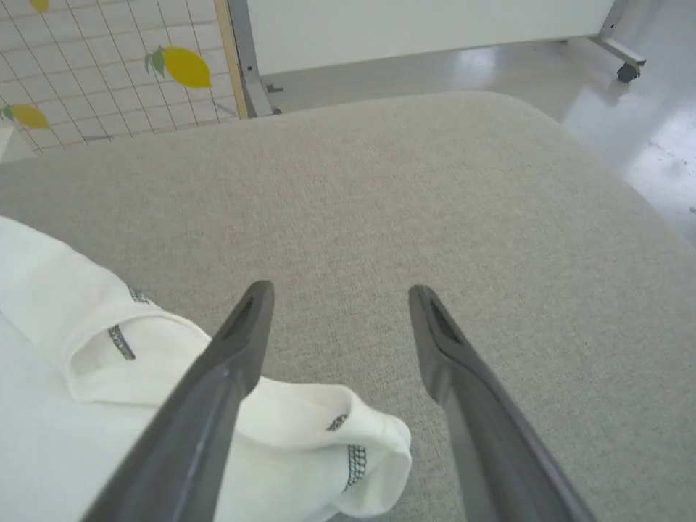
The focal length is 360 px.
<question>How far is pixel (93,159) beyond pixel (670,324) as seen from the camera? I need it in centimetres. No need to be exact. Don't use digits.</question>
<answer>Five centimetres</answer>
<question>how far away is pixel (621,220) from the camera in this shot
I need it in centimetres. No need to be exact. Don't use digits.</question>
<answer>Thirty centimetres</answer>
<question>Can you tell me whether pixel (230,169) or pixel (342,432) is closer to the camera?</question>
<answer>Pixel (342,432)</answer>
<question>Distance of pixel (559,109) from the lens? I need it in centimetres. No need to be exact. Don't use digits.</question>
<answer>One hundred five centimetres</answer>
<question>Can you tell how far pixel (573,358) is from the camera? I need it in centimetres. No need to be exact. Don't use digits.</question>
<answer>Twenty-two centimetres</answer>
